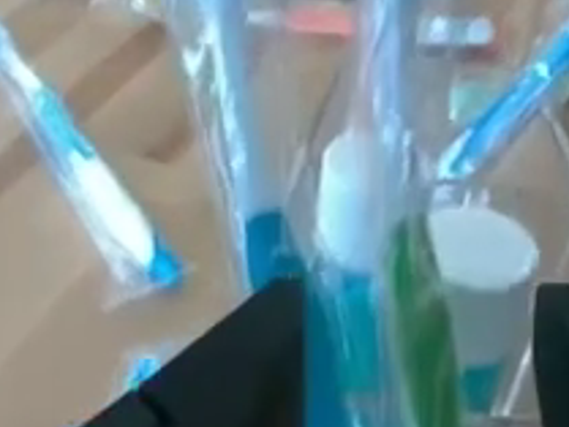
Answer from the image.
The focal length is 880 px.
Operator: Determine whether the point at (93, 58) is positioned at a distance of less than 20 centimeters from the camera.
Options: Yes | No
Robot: No
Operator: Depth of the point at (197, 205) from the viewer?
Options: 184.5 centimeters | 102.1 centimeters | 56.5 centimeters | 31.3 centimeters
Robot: 31.3 centimeters
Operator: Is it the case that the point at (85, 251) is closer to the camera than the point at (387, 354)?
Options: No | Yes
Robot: No
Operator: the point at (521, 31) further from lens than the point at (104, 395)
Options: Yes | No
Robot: Yes
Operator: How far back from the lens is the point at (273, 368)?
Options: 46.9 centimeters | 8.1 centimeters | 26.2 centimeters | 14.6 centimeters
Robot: 8.1 centimeters
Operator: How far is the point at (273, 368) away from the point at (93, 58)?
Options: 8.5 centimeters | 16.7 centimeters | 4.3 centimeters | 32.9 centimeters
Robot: 32.9 centimeters
